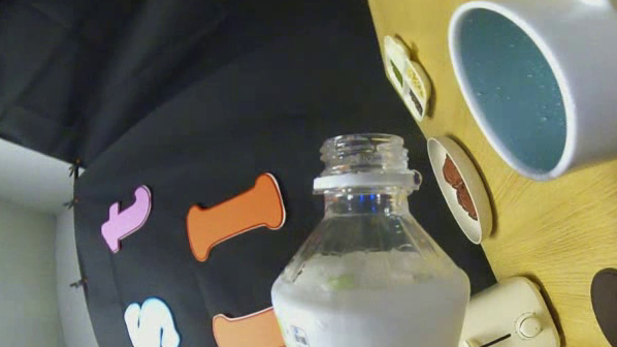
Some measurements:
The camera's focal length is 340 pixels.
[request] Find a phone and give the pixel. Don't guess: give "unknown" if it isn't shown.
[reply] unknown
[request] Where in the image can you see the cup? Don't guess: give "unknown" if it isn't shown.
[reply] (588, 83)
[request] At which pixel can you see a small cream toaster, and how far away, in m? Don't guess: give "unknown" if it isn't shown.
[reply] (502, 333), 0.276 metres
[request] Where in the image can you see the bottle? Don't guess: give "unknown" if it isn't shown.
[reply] (371, 326)
